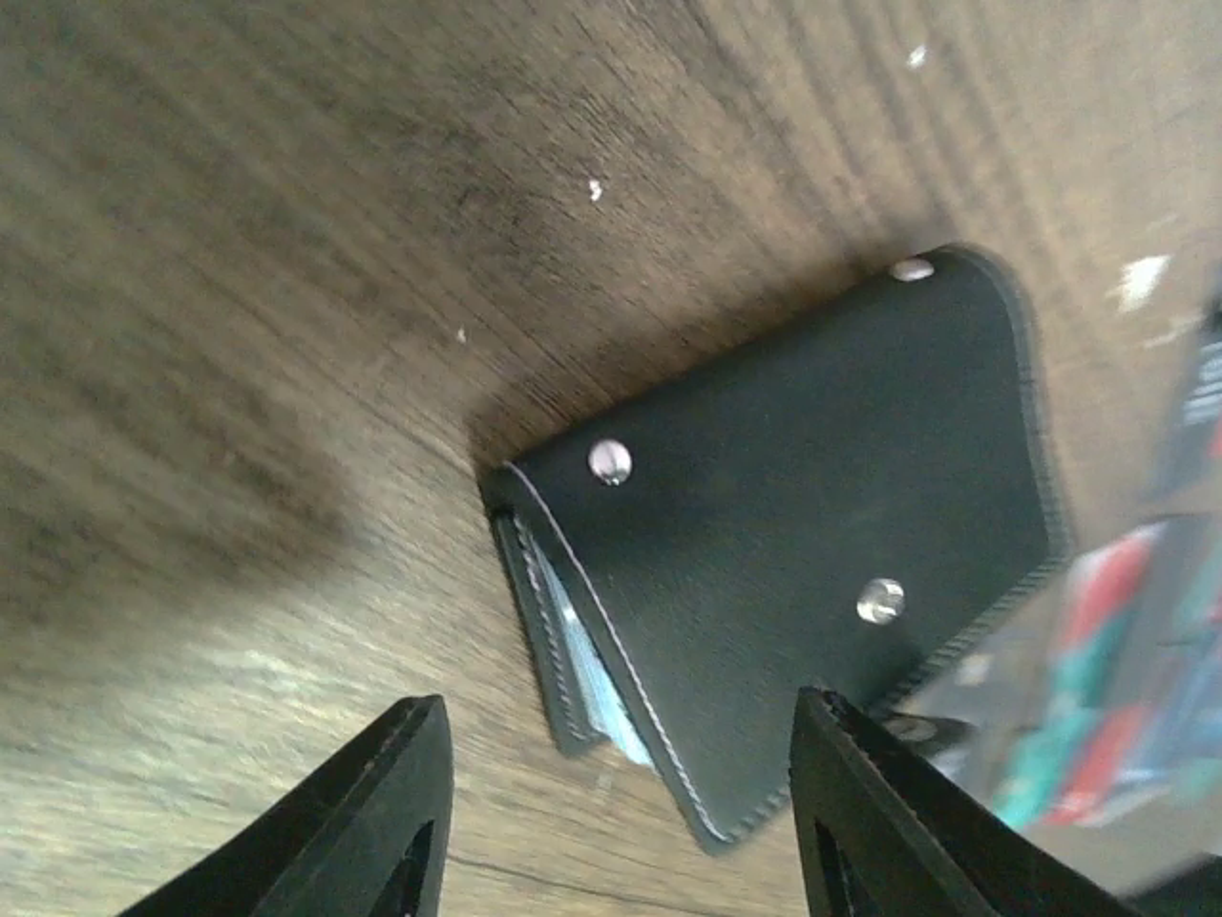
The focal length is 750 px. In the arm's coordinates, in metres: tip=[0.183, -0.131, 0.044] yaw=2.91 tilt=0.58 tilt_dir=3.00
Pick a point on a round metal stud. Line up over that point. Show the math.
Round metal stud: at (608, 457)
Where the gripper would land: (493, 598)
Offset right in the image ≈ 0.014 m
Offset up in the image ≈ 0.027 m
Image right, in the arm's axes = (cos(yaw), sin(yaw)) = (cos(2.91), sin(2.91)) = (-0.973, 0.230)
Image up, in the arm's axes = (-sin(yaw), cos(yaw)) = (-0.230, -0.973)
Move = offset right × image right + offset up × image up = 0.014 × (-0.973, 0.230) + 0.027 × (-0.230, -0.973) = (-0.020, -0.023) m
New position = tip + move = (0.183, -0.131) + (-0.020, -0.023) = (0.163, -0.154) m
Length of the move = √((-0.020)² + (-0.023)²) = 0.030 m
Lined up before moving (within 0.02 m)? 0.030 ≥ 0.02, so no
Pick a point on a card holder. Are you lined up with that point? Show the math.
Card holder: at (825, 507)
Where the gripper would land: (493, 598)
Offset right in the image ≈ 0.054 m
Offset up in the image ≈ 0.012 m
Image right, in the arm's axes = (cos(yaw), sin(yaw)) = (cos(2.91), sin(2.91)) = (-0.973, 0.230)
Image up, in the arm's axes = (-sin(yaw), cos(yaw)) = (-0.230, -0.973)
Move = offset right × image right + offset up × image up = 0.054 × (-0.973, 0.230) + 0.012 × (-0.230, -0.973) = (-0.055, 0.001) m
New position = tip + move = (0.183, -0.131) + (-0.055, 0.001) = (0.128, -0.130) m
Length of the move = √((-0.055)² + 0.001²) = 0.055 m
Lined up (within 0.02 m)? 0.055 ≥ 0.02, so no
